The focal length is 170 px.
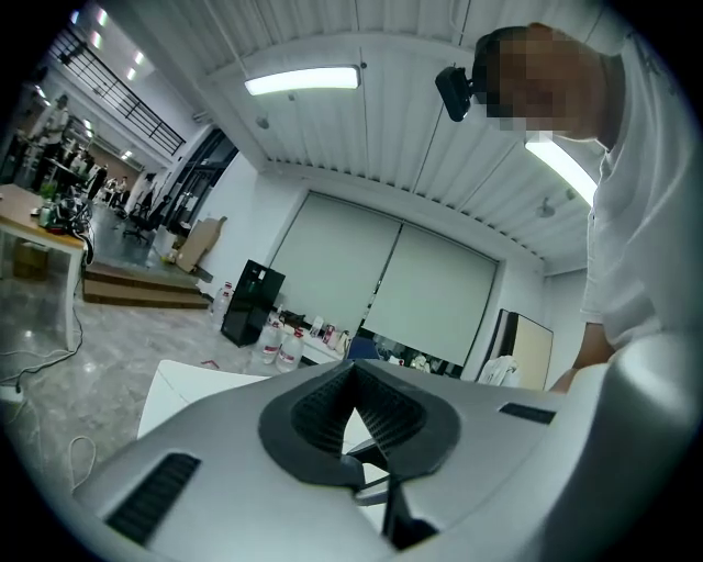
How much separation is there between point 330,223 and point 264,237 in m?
1.162

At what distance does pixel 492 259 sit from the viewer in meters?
2.373

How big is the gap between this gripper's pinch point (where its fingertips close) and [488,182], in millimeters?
2429

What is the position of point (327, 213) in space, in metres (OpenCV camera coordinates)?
(-0.435, -1.161, 2.773)

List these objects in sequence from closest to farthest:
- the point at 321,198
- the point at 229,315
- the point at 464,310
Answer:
the point at 229,315
the point at 464,310
the point at 321,198

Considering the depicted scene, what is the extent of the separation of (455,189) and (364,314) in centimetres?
221.7

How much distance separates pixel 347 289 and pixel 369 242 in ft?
2.762

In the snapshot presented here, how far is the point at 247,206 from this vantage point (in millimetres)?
2736

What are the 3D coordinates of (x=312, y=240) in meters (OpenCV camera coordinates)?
(-0.678, -0.653, 2.713)

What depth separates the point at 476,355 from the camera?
2129 mm

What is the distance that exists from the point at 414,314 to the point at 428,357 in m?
0.781

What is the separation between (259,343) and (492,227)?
146.14 inches

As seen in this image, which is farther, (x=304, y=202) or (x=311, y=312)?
(x=304, y=202)

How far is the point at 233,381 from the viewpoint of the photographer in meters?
0.419

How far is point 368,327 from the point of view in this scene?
2.481 metres

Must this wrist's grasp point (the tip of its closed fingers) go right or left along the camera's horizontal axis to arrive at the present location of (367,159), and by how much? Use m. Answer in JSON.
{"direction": "right", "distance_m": 0.199}

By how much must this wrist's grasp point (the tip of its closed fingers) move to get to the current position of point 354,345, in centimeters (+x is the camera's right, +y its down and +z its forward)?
(0.7, 58.3, 142.5)

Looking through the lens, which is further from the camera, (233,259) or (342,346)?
(233,259)

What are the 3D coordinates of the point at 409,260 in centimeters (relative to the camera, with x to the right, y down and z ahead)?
(89.9, -30.0, 255.0)

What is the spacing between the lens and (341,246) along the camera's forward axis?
2.660 metres

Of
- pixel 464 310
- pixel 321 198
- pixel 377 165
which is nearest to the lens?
pixel 377 165

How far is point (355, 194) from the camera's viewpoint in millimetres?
2549

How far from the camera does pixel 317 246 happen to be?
8.830 feet

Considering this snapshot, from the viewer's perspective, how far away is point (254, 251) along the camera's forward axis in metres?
2.572

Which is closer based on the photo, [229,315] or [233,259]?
[229,315]

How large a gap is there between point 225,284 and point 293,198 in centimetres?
186.9

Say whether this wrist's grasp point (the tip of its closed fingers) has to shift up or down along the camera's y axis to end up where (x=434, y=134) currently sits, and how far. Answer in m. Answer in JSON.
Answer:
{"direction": "up", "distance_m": 1.550}
